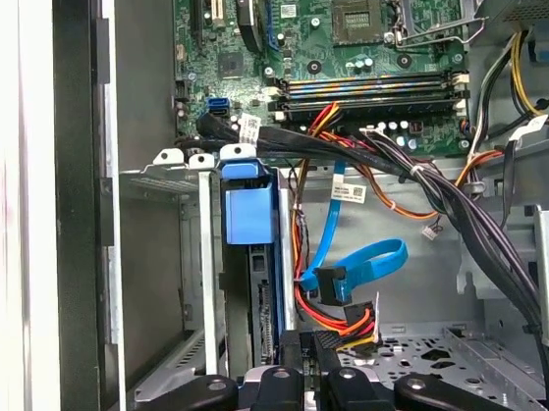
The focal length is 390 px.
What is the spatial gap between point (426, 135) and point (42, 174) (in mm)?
346

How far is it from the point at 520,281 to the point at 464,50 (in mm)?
210

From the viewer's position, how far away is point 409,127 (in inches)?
12.27

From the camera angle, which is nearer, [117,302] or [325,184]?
[117,302]

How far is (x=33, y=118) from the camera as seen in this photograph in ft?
1.206

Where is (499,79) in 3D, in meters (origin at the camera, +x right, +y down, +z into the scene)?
(0.186, -0.104, 0.314)

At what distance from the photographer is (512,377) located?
22.2cm

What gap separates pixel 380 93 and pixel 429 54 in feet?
0.185

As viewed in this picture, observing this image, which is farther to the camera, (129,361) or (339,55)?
(339,55)

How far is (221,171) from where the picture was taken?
192 mm

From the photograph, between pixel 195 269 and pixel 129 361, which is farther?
pixel 195 269

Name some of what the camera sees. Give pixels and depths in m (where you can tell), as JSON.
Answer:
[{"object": "disk", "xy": [248, 213], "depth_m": 0.185}, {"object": "black loom", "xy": [443, 204], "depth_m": 0.245}, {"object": "board", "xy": [345, 58], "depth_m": 0.324}, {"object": "perforated panel", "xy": [432, 348], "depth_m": 0.293}, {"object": "blue cable", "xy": [367, 256]}, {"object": "black power plug", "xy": [315, 339], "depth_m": 0.156}]

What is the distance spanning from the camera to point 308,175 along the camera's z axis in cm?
33.3

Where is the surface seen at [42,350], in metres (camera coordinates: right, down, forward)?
(-0.212, 0.133, 0.360)

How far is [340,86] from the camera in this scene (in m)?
0.315

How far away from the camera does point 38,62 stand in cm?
36.9

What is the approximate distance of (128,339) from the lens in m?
0.212

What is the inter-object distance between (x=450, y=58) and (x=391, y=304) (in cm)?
21.2
